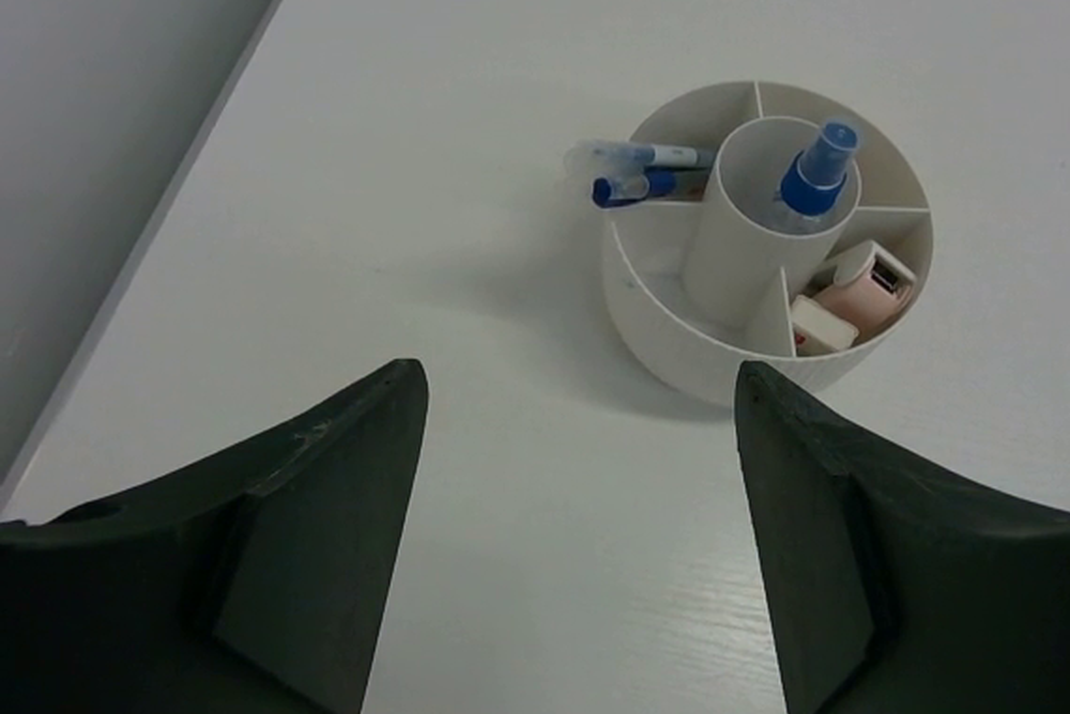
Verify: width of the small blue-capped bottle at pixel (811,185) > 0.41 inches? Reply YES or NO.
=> YES.
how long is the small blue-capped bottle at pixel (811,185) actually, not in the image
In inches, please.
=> Approx. 2.0 inches.
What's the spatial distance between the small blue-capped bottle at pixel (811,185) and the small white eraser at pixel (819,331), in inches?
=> Approx. 2.6 inches.
